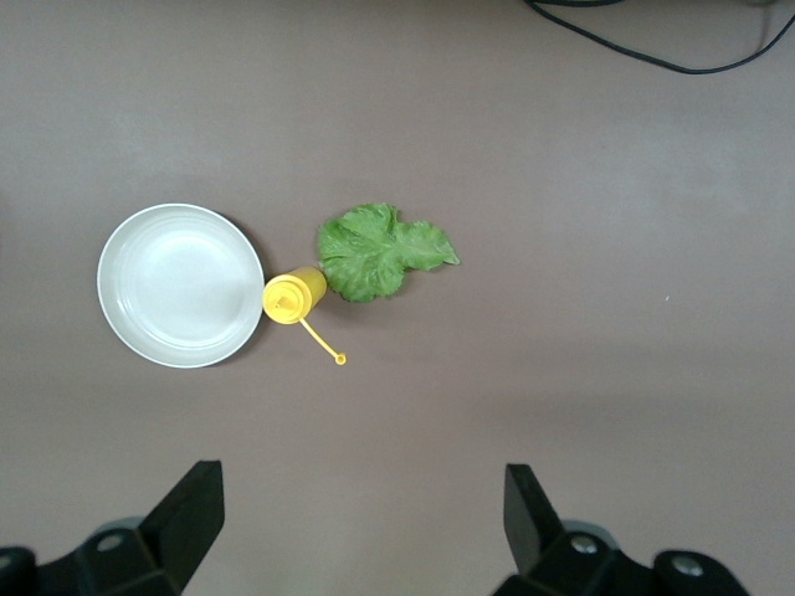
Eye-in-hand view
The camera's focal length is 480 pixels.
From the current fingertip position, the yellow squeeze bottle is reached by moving 8.9 centimeters left, 3.1 centimeters up and 29.2 centimeters forward.
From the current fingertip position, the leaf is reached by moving 2.7 centimeters left, 7.4 centimeters up and 43.0 centimeters forward.
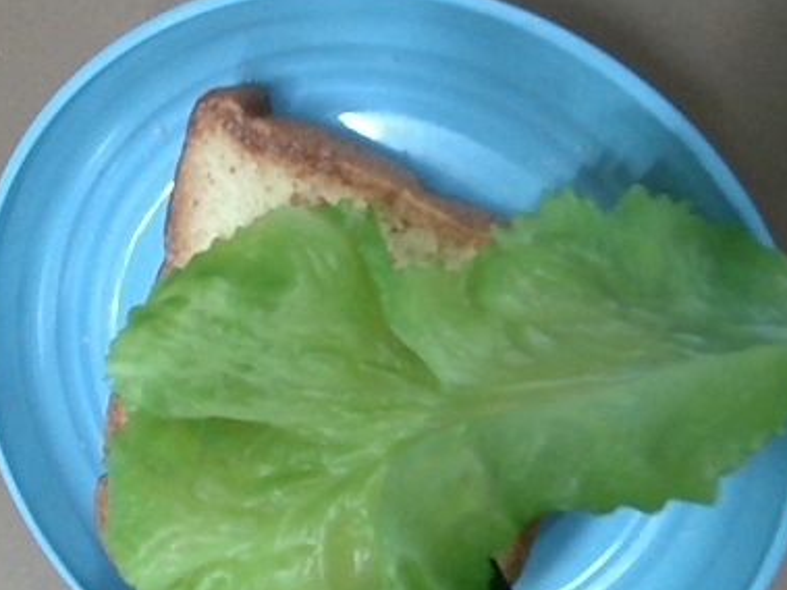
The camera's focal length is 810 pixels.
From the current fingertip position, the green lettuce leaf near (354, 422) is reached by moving 2.3 centimeters right, 4.0 centimeters up and 2.6 centimeters back.
